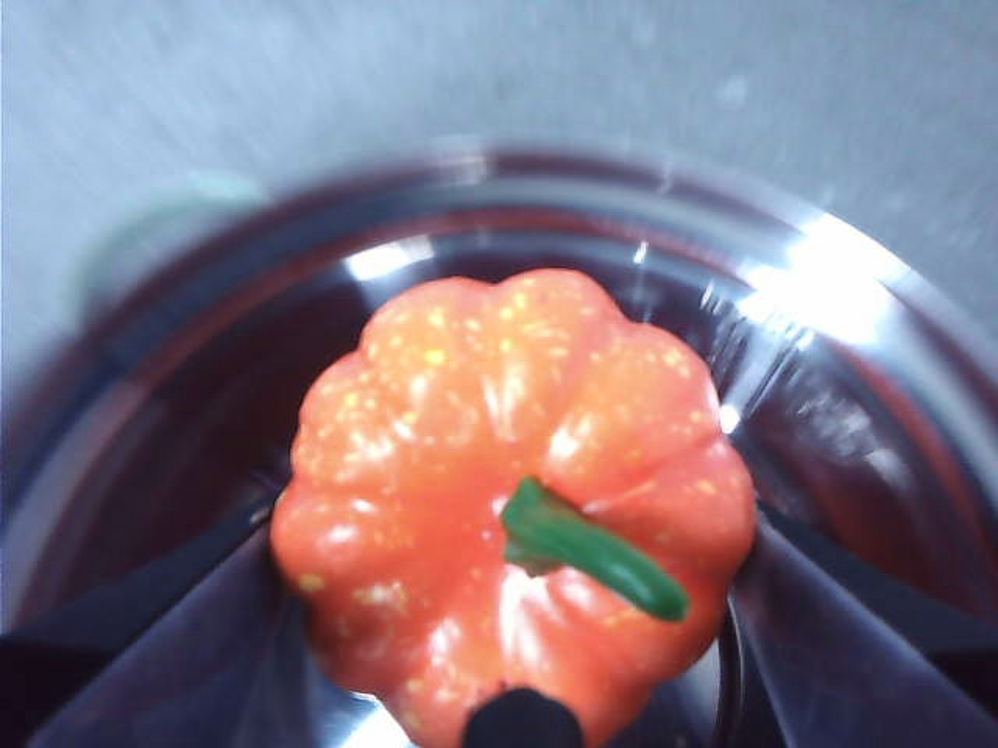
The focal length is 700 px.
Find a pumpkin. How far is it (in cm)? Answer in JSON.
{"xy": [515, 491], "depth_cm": 9.6}
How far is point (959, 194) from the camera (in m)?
0.334
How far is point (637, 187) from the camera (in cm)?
17.3
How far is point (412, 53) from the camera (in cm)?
40.4
